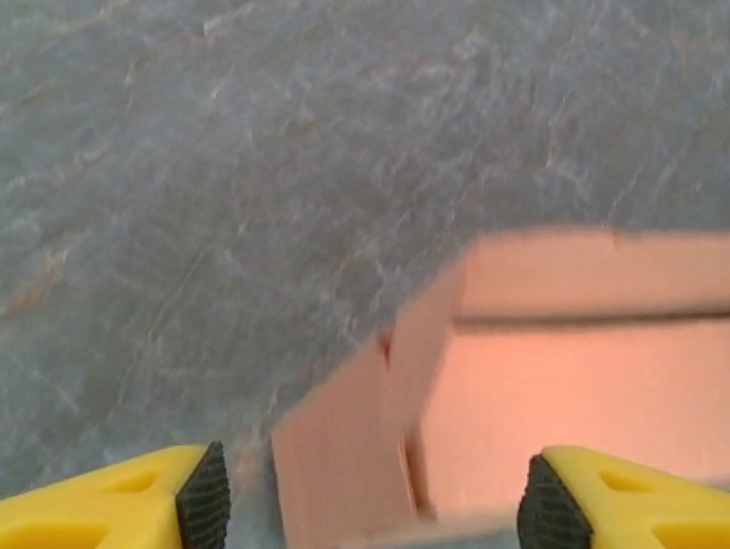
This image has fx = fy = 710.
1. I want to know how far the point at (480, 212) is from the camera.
~33.0 cm.
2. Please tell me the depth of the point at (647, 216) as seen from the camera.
~35.5 cm.
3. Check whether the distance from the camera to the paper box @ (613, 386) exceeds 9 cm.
Yep.
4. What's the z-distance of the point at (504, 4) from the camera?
~40.6 cm.
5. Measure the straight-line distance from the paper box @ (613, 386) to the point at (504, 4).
~30.1 cm.
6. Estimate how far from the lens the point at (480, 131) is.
~35.4 cm.
